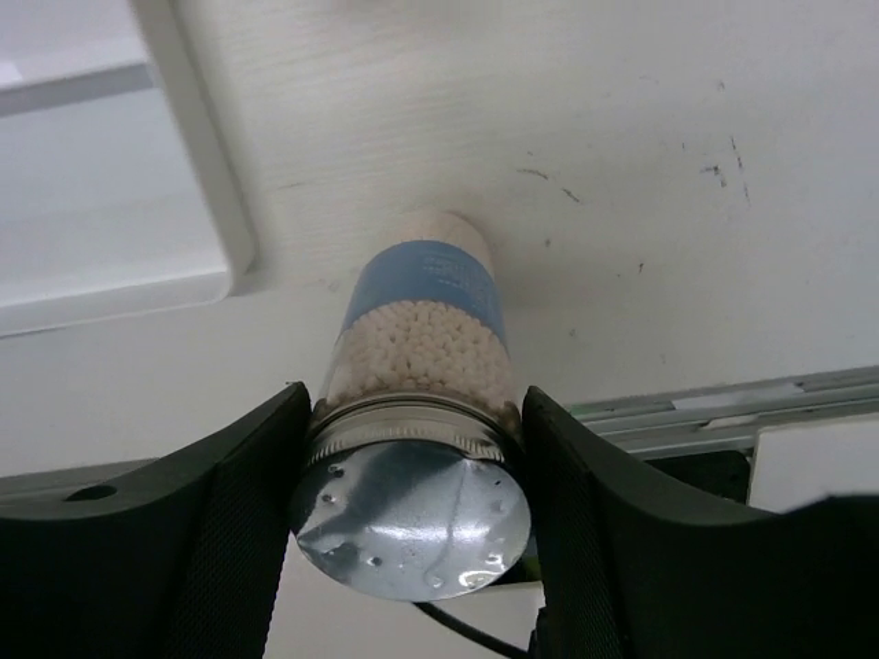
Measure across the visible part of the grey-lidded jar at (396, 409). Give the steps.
Real size ≈ 4.8 cm
Edge pixels: (314, 419), (513, 397)
Size in the image = √((513 − 314)² + (419 − 397)²) = 200 px
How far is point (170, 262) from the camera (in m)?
0.28
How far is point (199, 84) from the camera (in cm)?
23.7
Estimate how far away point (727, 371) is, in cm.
31.0
